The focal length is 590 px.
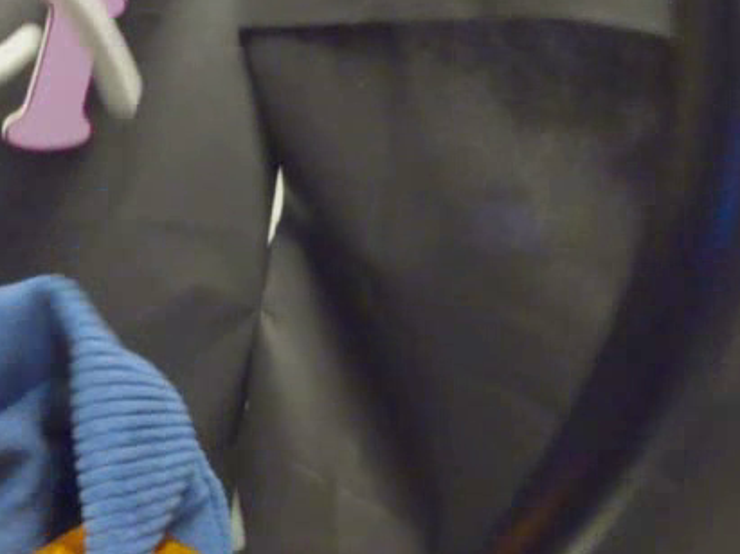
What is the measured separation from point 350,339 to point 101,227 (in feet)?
1.181

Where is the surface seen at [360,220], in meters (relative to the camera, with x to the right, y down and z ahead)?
(-0.007, -0.066, 0.625)

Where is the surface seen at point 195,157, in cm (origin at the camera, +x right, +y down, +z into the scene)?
(-20.8, -17.3, 71.1)

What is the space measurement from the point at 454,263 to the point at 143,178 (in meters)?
0.408

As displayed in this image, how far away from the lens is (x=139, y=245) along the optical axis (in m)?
0.740

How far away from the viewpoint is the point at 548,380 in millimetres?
527

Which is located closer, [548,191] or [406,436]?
[548,191]

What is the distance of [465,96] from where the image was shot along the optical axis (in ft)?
1.695

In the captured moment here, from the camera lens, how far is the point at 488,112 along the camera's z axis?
0.507m

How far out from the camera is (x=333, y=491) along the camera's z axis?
749mm

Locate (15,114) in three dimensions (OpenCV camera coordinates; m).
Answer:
(-0.394, -0.236, 0.591)

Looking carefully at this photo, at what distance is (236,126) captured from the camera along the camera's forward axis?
0.706 metres

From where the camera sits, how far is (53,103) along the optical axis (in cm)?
61.0

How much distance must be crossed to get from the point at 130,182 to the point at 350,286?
31.6 cm

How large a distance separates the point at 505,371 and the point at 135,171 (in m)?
0.509

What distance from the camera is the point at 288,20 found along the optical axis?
0.614m

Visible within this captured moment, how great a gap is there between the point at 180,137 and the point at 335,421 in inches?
17.56

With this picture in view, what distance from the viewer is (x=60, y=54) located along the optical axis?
589mm

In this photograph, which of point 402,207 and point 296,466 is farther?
point 296,466

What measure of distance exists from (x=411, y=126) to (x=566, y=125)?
0.511 ft
